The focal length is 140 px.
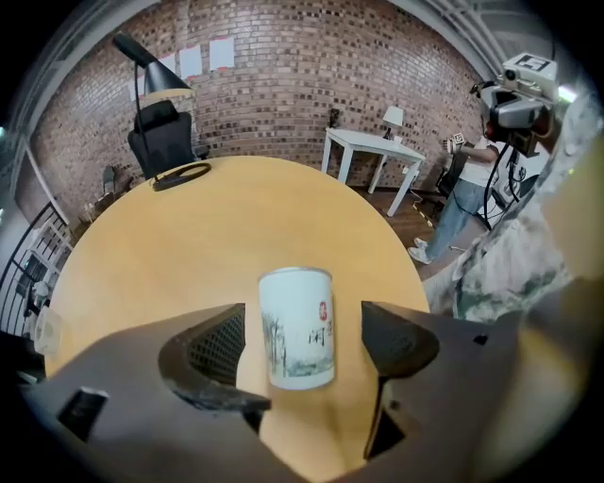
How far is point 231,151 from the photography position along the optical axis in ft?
3.959

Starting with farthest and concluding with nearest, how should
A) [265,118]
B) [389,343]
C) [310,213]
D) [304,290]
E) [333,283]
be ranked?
[265,118], [310,213], [333,283], [304,290], [389,343]

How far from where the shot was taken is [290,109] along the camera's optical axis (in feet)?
3.388

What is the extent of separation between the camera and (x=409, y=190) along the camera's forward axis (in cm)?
194.9

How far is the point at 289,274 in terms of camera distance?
4.08 inches

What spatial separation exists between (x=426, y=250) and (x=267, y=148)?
1853mm

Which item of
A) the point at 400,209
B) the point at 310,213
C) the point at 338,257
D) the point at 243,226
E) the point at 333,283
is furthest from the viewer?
the point at 400,209

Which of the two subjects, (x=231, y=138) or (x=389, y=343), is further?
(x=231, y=138)

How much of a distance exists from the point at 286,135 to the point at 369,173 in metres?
1.122

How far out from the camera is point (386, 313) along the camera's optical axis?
6.6 cm

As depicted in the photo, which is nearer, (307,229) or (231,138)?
(307,229)

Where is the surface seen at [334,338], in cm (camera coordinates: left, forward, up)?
(-3.4, 13.3, -10.9)

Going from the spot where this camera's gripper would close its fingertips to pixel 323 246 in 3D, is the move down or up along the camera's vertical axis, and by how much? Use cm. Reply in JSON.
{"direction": "up", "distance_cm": 4.0}

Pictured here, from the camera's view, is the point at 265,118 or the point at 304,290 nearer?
the point at 304,290

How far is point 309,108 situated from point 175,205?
55.10 inches

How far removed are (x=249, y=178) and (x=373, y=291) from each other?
15.42 inches

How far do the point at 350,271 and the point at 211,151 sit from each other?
164.5 cm

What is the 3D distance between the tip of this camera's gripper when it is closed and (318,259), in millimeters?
96

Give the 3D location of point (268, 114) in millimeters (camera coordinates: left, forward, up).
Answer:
(313, 1031, 1117)

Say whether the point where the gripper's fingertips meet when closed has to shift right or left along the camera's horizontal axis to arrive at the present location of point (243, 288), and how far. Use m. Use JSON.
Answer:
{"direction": "left", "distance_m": 0.084}

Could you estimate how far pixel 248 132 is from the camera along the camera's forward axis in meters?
1.115

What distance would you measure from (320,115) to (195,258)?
1.539 metres

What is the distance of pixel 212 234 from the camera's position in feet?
0.736

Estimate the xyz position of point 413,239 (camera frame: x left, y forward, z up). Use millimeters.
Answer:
(-1177, 1295, -14)

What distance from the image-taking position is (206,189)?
328 millimetres

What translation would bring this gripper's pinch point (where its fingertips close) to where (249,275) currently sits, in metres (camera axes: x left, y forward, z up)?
(0.079, 0.069, 0.003)

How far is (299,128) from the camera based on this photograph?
1179 millimetres
